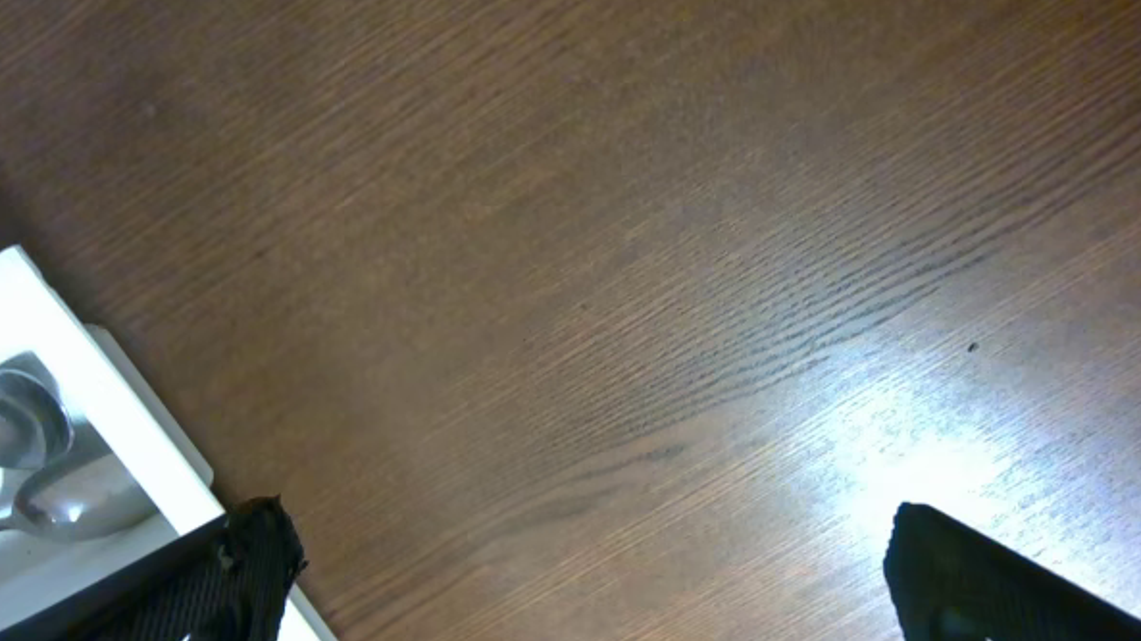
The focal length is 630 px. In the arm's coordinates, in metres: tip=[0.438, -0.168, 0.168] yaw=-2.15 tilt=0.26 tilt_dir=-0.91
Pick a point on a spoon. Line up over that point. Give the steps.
Spoon: at (24, 434)
Where the gripper would land: (551, 313)
Gap right in the picture ~ -0.206 m
Gap up in the picture ~ -0.044 m
Picture right, in the arm's axes = (cos(yaw), sin(yaw)) = (cos(-2.15), sin(-2.15)) = (-0.547, -0.837)
Picture up, in the arm's axes = (-sin(yaw), cos(yaw)) = (0.837, -0.547)
Move = gap right * picture right + gap up * picture up = -0.206 * (-0.547, -0.837) + (-0.044) * (0.837, -0.547) = (0.076, 0.196) m
New position = tip + move = (0.438, -0.168) + (0.076, 0.196) = (0.514, 0.028) m
Length of the move = sqrt(0.076**2 + 0.196**2) = 0.210 m
Lined up before moving (within 0.02 m)? 0.210 >= 0.02, so no
